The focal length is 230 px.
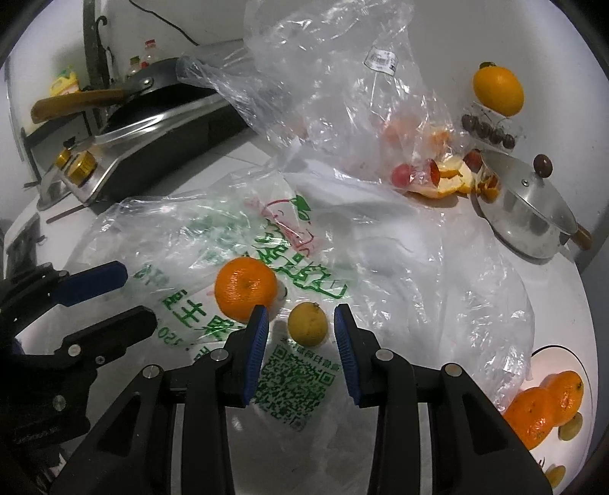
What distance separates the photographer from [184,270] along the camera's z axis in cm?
17.5

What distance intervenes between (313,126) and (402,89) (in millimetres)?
105

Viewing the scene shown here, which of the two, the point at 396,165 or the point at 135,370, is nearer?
the point at 135,370

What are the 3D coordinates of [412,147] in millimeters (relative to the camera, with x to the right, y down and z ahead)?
(116, -106, 209)

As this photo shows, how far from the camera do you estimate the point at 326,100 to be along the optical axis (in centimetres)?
19.9

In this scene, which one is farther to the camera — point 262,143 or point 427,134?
point 262,143

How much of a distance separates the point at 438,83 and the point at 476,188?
28.0 centimetres

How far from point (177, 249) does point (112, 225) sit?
6.5 centimetres

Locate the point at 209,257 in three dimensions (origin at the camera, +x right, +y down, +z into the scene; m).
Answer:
(-0.075, 0.006, 0.184)

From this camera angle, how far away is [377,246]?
149 mm

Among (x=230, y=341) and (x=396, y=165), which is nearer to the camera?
(x=230, y=341)

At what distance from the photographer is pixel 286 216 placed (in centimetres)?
18.2

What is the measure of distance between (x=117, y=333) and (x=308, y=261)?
5.49 inches

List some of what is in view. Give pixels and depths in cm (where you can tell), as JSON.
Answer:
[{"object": "white plate", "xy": [548, 357]}, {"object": "orange mandarin", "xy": [246, 288], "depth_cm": 13.1}, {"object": "large orange", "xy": [498, 91]}, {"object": "small yellow fruit", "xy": [307, 324], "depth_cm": 12.7}]

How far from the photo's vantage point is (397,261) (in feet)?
0.483

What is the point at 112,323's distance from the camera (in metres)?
0.080

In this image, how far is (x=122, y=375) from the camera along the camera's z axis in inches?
4.38

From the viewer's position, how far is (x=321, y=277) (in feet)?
0.558
